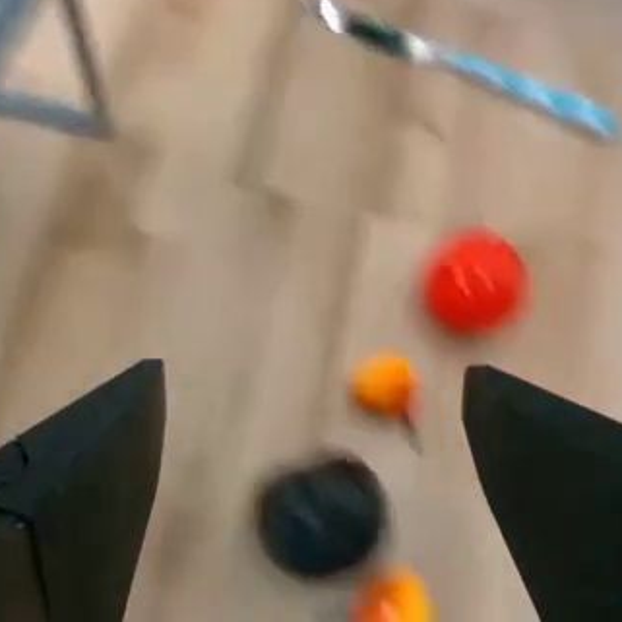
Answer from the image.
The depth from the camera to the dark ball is twenty-five centimetres.
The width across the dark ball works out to five centimetres.
